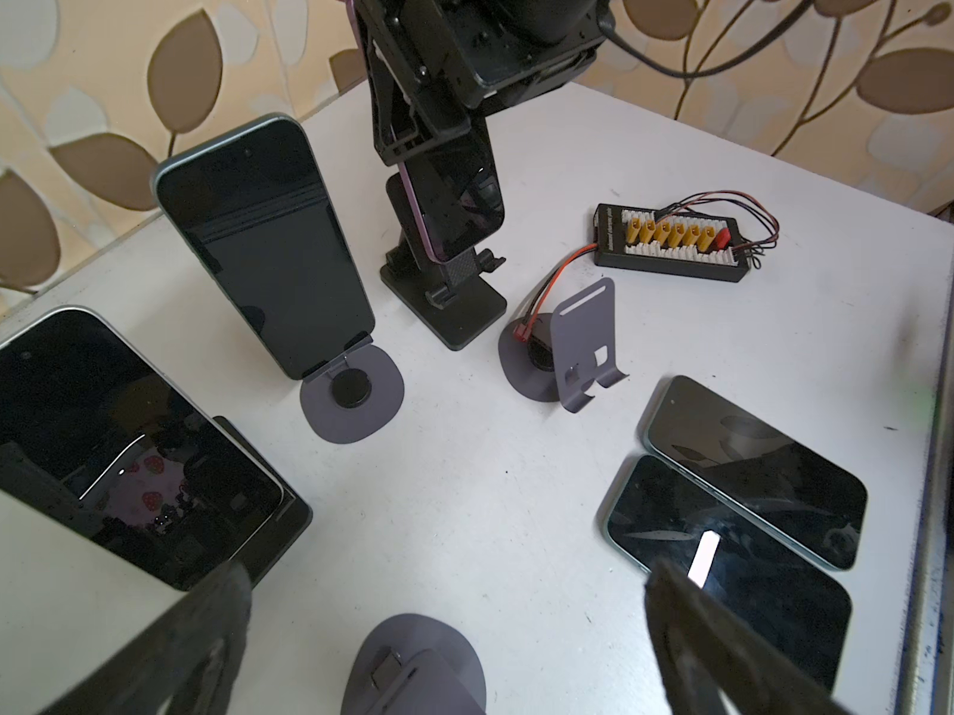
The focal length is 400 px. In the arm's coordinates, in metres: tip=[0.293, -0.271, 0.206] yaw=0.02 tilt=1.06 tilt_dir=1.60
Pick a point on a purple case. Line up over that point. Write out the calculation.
Purple case: at (451, 198)
Spot straight below the gripper: (451, 624)
Gap right in the picture: about 0.002 m
Gap up in the picture: about 0.221 m
Picture right, in the arm's axes = (cos(yaw), sin(yaw)) = (cos(0.02), sin(0.02)) = (1.000, 0.020)
Picture up, in the arm's axes = (-sin(yaw), cos(yaw)) = (-0.020, 1.000)
Move = gap right * picture right + gap up * picture up = 0.002 * (1.000, 0.020) + 0.221 * (-0.020, 1.000) = (-0.002, 0.221) m
New position = tip + move = (0.293, -0.271) + (-0.002, 0.221) = (0.291, -0.050) m
Distance to move = sqrt((-0.002)^2 + 0.221^2) = 0.221 m
Already lined up (within 0.02 m)? 0.221 >= 0.02, so no
